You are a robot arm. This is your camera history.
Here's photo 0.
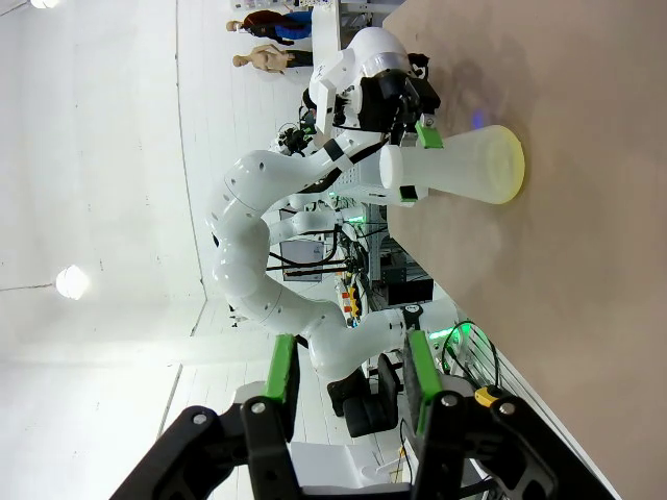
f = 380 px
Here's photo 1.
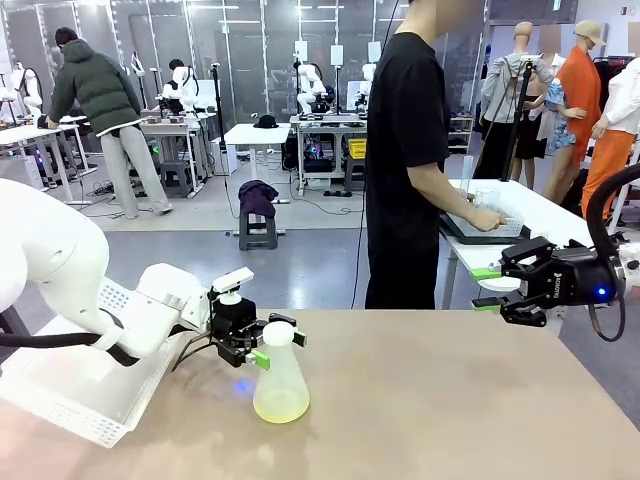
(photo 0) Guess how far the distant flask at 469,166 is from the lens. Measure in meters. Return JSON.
{"answer_m": 0.46}

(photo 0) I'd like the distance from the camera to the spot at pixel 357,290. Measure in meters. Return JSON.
{"answer_m": 2.15}

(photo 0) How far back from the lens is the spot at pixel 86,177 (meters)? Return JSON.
{"answer_m": 3.62}

